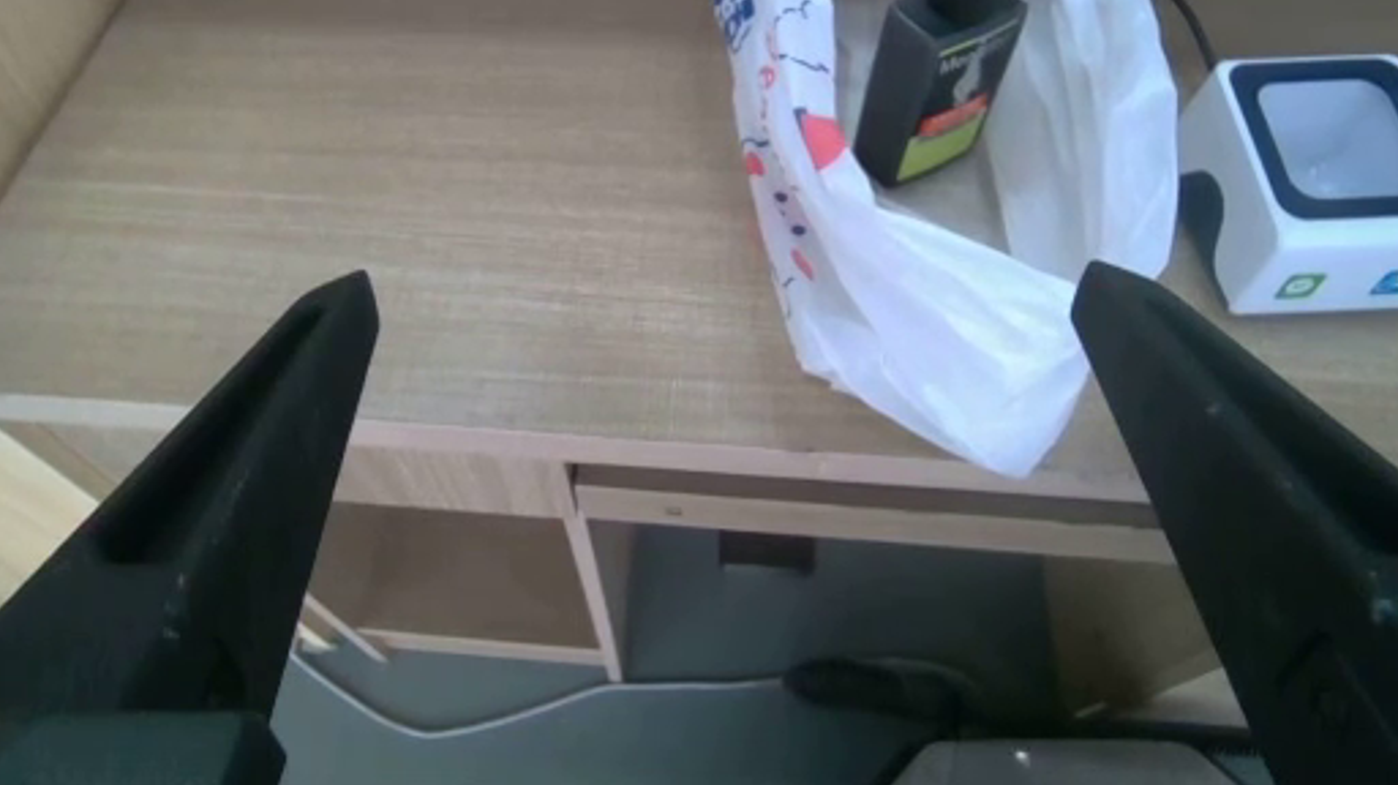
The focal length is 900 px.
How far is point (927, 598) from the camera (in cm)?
95.8
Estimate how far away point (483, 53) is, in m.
0.494
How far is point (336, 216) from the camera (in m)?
0.431
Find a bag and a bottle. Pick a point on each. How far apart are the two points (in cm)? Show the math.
Bag: at (925, 309), depth ≈ 30.0 cm
Bottle: at (955, 23), depth ≈ 36.6 cm
Difference across the image ≈ 12.5 cm
Depth difference = 36.6 - 30.0 = 6.6 cm
Straight-line distance = sqrt(difference across the image^2 + depth difference^2) = sqrt(12.5^2 + 6.6^2) = 14.1 cm
